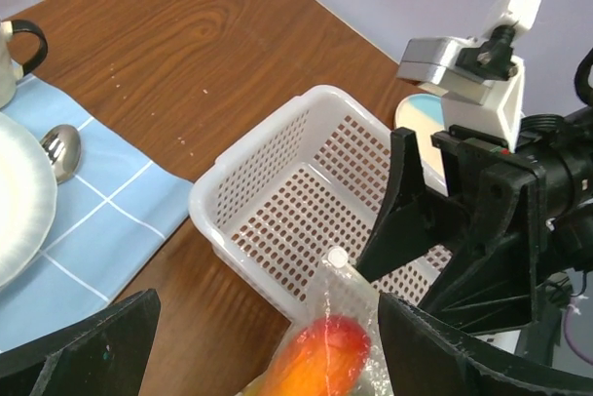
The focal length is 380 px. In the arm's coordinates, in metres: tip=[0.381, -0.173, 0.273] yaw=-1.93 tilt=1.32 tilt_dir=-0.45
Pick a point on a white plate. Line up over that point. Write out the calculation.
White plate: pixel (12, 176)
Where the gripper would land: (188, 376)
Offset right in the image ≈ -0.184 m
Offset up in the image ≈ 0.164 m
Image right, in the arm's axes = (cos(yaw), sin(yaw)) = (cos(-1.93), sin(-1.93)) = (-0.352, -0.936)
Image up, in the arm's axes = (-sin(yaw), cos(yaw)) = (0.936, -0.352)
Move = offset right × image right + offset up × image up = -0.184 × (-0.352, -0.936) + 0.164 × (0.936, -0.352) = (0.218, 0.114) m
Target = tip + move = (0.381, -0.173) + (0.218, 0.114) = (0.599, -0.059) m
Distance to move = √(0.218² + 0.114²) = 0.246 m
Lined up before moving (within 0.02 m)? 0.246 ≥ 0.02, so no
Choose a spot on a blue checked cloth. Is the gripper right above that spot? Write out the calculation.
Blue checked cloth: pixel (122, 205)
Where the gripper would land: (188, 376)
Offset right in the image ≈ -0.090 m
Offset up in the image ≈ 0.169 m
Image right, in the arm's axes = (cos(yaw), sin(yaw)) = (cos(-1.93), sin(-1.93)) = (-0.352, -0.936)
Image up, in the arm's axes = (-sin(yaw), cos(yaw)) = (0.936, -0.352)
Move = offset right × image right + offset up × image up = -0.090 × (-0.352, -0.936) + 0.169 × (0.936, -0.352) = (0.190, 0.025) m
Target = tip + move = (0.381, -0.173) + (0.190, 0.025) = (0.571, -0.148) m
Distance to move = √(0.190² + 0.025²) = 0.192 m
Lined up (within 0.02 m)? 0.192 ≥ 0.02, so no
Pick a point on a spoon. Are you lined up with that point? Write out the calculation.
Spoon: pixel (61, 145)
Where the gripper would land: (188, 376)
Offset right in the image ≈ -0.154 m
Offset up in the image ≈ 0.210 m
Image right, in the arm's axes = (cos(yaw), sin(yaw)) = (cos(-1.93), sin(-1.93)) = (-0.352, -0.936)
Image up, in the arm's axes = (-sin(yaw), cos(yaw)) = (0.936, -0.352)
Move = offset right × image right + offset up × image up = -0.154 × (-0.352, -0.936) + 0.210 × (0.936, -0.352) = (0.251, 0.070) m
Target = tip + move = (0.381, -0.173) + (0.251, 0.070) = (0.632, -0.103) m
Distance to move = √(0.251² + 0.070²) = 0.261 m
Lined up (within 0.02 m)? 0.261 ≥ 0.02, so no
